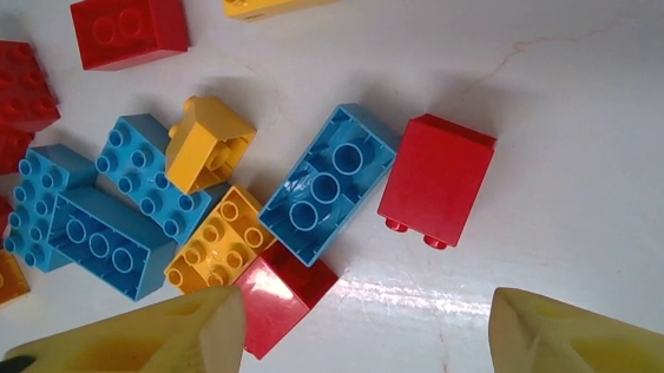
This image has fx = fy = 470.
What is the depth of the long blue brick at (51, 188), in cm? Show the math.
True size ≈ 6.7 cm
Edge pixels: (27, 264), (65, 146)
Size in the image = √((65 − 27)² + (264 − 146)²) = 124 px
Distance = focal length × true size / size in the image = 470 × 6.7 / 124 = 25.4 cm
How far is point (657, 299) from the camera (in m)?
0.175
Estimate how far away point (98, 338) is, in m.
0.070
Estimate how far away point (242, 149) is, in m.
0.222
